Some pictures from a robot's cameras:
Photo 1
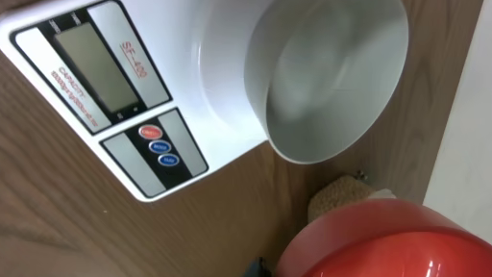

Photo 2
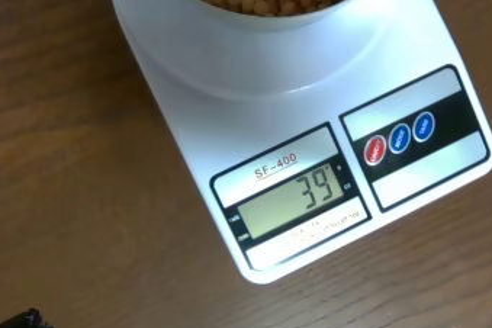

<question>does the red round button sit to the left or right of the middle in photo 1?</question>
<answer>Left</answer>
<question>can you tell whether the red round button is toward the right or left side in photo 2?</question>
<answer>Right</answer>
